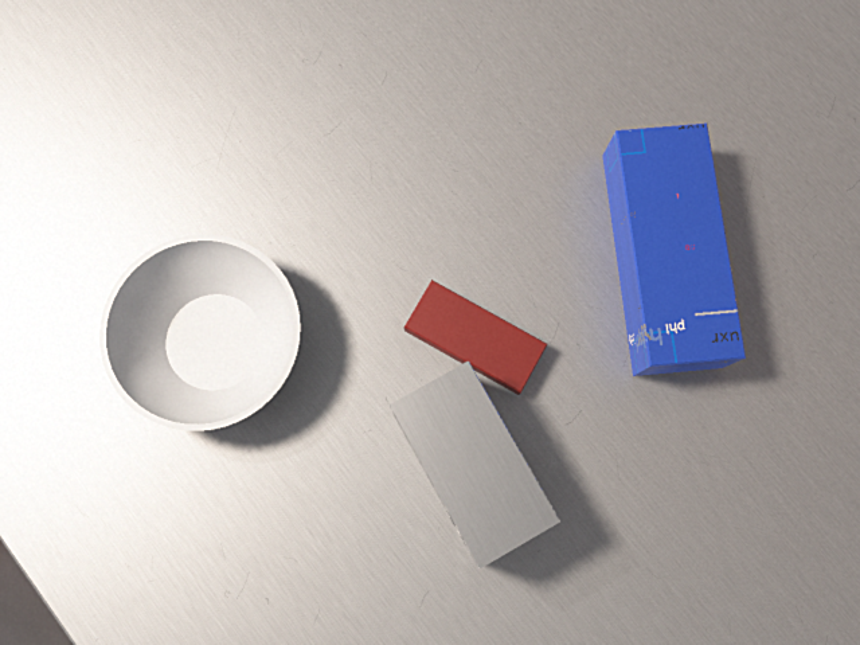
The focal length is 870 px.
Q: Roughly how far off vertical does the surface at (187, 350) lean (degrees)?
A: ~90°
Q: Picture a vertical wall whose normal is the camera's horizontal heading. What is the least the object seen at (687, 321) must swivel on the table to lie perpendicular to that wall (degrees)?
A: ~9°
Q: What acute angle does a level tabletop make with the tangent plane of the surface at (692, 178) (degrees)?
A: ~0°
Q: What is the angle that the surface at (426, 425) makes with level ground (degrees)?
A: ~0°
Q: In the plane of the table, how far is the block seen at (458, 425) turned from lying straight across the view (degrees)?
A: ~61°
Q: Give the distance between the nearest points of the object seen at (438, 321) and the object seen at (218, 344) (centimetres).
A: ~5.8 cm
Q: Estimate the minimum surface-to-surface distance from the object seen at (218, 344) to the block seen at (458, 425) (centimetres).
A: ~5.5 cm
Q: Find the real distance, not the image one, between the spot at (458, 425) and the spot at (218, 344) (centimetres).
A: ~14.7 cm
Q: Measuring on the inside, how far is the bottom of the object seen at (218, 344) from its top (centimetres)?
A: ~3.3 cm
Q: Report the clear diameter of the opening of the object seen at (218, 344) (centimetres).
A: ~9.7 cm
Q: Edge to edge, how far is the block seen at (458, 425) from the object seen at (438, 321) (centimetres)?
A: ~0.5 cm
